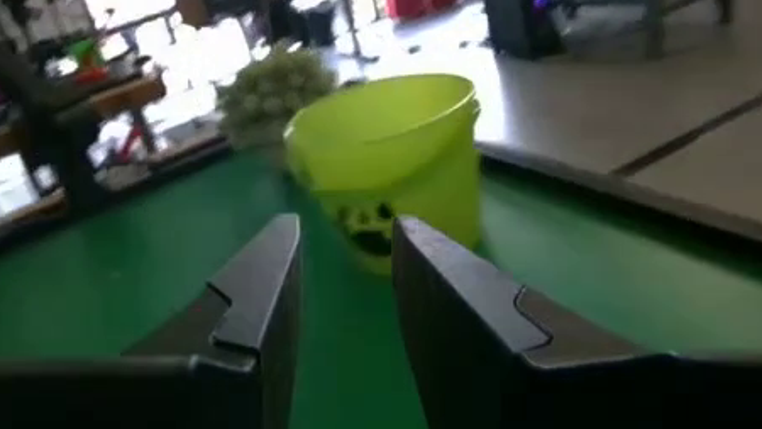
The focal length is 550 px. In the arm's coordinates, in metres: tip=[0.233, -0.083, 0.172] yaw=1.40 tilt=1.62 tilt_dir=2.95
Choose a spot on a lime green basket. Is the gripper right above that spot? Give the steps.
Lime green basket: pixel (383, 156)
Going straight down, the gripper lands: below the picture
Error right in the picture ≈ 0.021 m
Error up in the picture ≈ 0.211 m
Picture right, in the arm's axes = (cos(yaw), sin(yaw)) = (cos(1.40), sin(1.40)) = (0.170, 0.985)
Picture up, in the arm's axes = (-sin(yaw), cos(yaw)) = (-0.985, 0.170)
Move = error right × picture right + error up × picture up = 0.021 × (0.170, 0.985) + 0.211 × (-0.985, 0.170) = (-0.204, 0.057) m
Target = tip + move = (0.233, -0.083) + (-0.204, 0.057) = (0.029, -0.026) m
Distance to move = √((-0.204)² + 0.057²) = 0.212 m
Lined up (within 0.02 m)? 0.212 ≥ 0.02, so no
